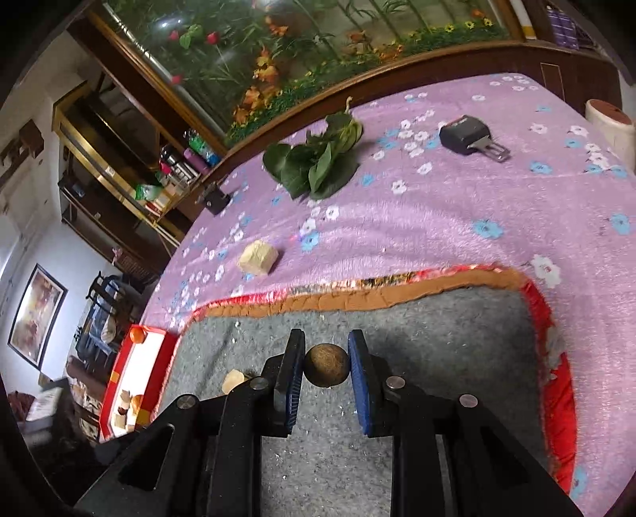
nearer item, the spot at pixel <187, 109> vs the spot at pixel <387, 101>	the spot at pixel <387, 101>
closer to camera (the spot at pixel <127, 224> vs the grey mat at <437, 338>)	the grey mat at <437, 338>
lens-to-spot at pixel <466, 295> distance	0.125 metres
measured depth of the spot at pixel <243, 164>	0.678 metres
